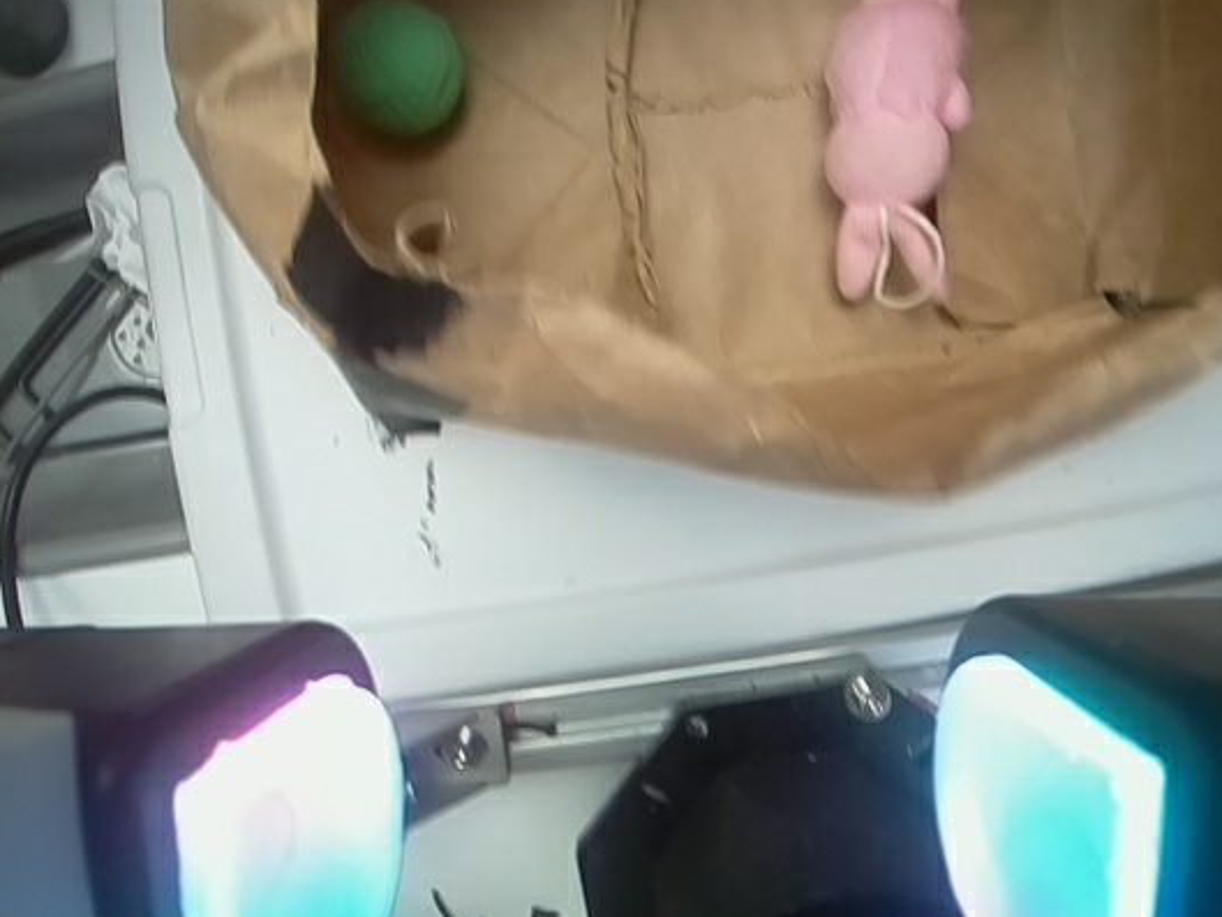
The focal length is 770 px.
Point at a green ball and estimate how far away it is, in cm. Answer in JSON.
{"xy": [400, 63], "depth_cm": 23.8}
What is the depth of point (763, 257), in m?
0.265
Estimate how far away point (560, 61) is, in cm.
26.6
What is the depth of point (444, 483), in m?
0.261
